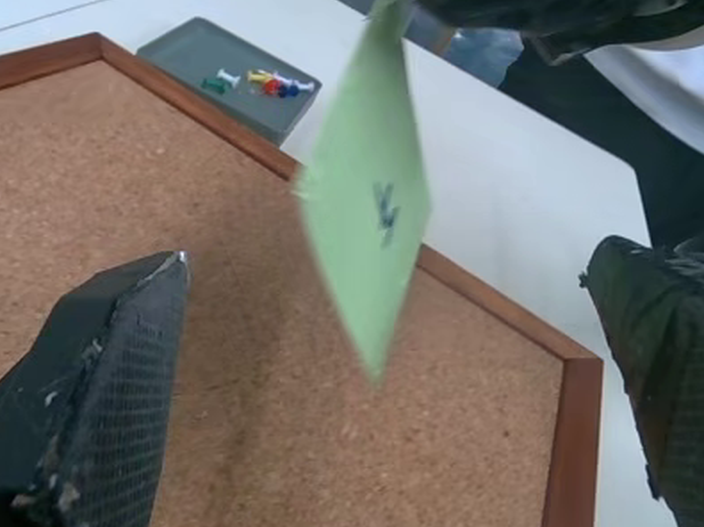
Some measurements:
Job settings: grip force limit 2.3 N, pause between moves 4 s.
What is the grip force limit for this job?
The grip force limit is 2.3 N.
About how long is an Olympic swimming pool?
50 metres
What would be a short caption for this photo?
Green note above a corkboard
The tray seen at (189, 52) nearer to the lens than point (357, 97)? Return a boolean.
False
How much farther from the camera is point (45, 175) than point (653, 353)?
Approx. 168 mm.
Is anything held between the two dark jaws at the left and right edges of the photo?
No, those two jaws are apart and nothing is gripped between them.
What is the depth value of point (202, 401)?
Approx. 211 mm.
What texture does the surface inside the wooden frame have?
Speckled, grainy cork
